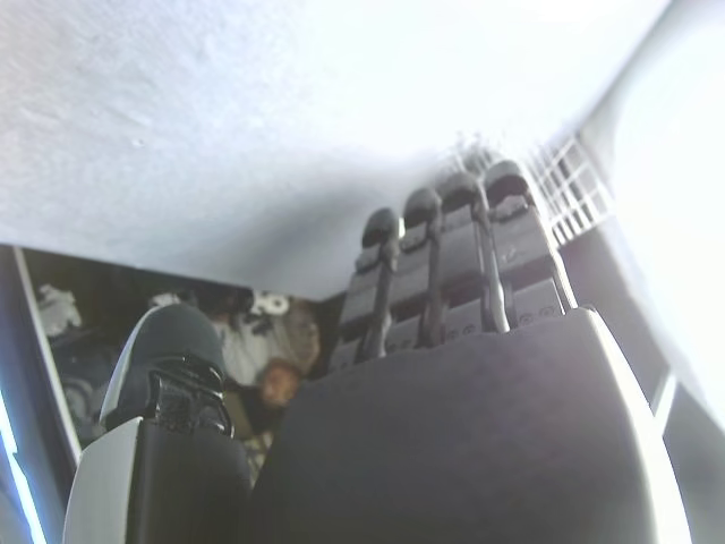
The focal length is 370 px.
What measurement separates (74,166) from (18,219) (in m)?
0.07

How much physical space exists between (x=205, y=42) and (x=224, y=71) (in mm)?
22

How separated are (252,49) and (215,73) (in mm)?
26

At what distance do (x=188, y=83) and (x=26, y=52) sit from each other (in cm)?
7.3

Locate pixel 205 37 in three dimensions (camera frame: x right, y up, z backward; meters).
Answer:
(-0.097, 0.134, -0.196)

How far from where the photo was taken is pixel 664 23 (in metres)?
0.37

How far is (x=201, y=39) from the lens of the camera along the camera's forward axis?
0.20 metres

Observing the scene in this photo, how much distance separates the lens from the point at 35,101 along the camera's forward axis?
7.28 inches

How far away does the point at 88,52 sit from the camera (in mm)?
176

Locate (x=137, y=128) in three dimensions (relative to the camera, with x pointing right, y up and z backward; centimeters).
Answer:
(-15.6, 10.0, -23.0)

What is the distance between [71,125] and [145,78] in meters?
0.05

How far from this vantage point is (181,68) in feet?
0.68

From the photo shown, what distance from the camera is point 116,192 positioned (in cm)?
27.2

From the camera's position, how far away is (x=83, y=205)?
0.27m

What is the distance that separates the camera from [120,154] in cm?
24.2

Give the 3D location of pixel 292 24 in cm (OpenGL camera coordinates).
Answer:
(-5.4, 15.1, -21.1)

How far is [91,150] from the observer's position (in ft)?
0.75

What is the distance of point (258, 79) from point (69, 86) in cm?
10.0
